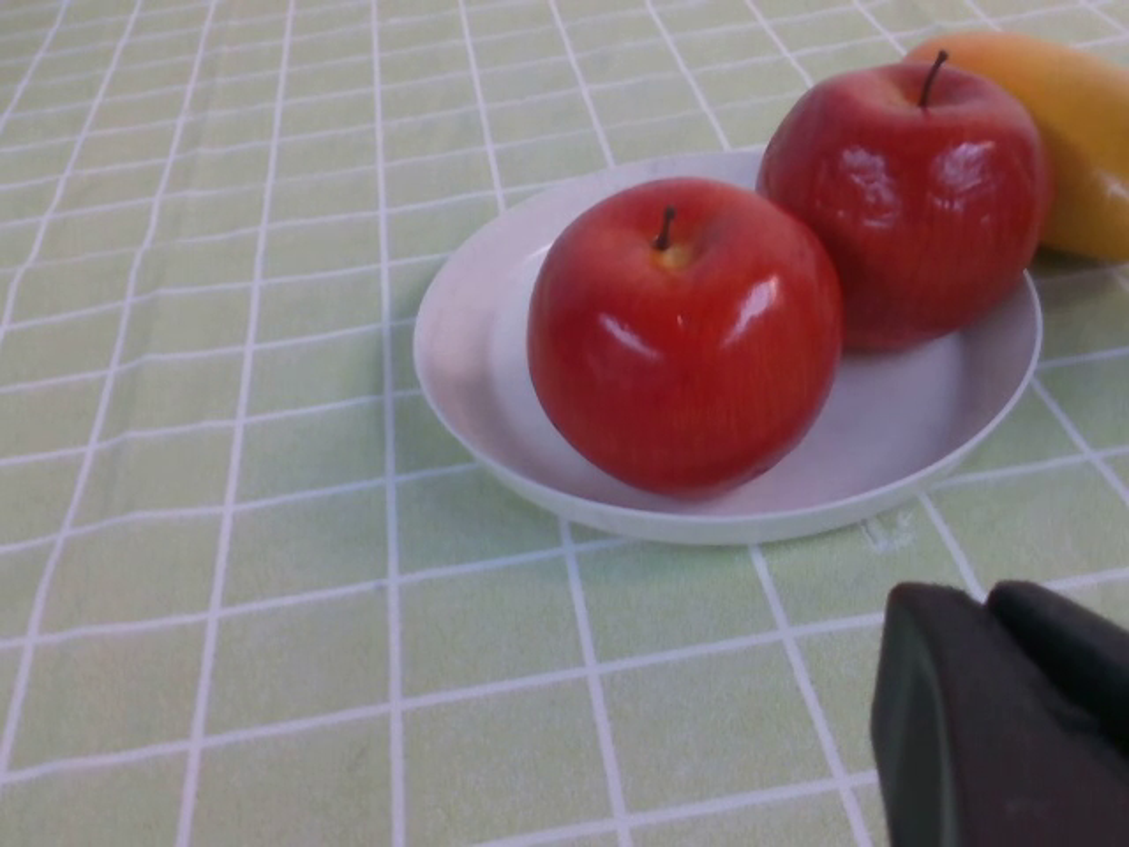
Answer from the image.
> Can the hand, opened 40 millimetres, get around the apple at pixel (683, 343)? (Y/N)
N
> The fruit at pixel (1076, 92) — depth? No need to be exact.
approximately 334 millimetres
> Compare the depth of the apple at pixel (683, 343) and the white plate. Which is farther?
the white plate
